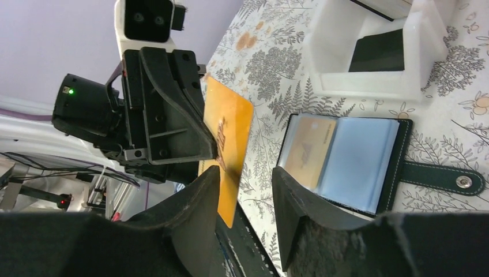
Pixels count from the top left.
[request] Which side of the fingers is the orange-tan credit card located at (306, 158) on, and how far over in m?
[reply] 0.076 metres right
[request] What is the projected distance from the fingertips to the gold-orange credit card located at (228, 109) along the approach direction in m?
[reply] 0.024 metres
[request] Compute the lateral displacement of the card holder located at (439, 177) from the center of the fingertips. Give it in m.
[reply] 0.166 metres right
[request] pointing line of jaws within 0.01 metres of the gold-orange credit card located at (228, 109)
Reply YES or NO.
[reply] NO
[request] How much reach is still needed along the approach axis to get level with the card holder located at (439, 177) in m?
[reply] 0.031 metres
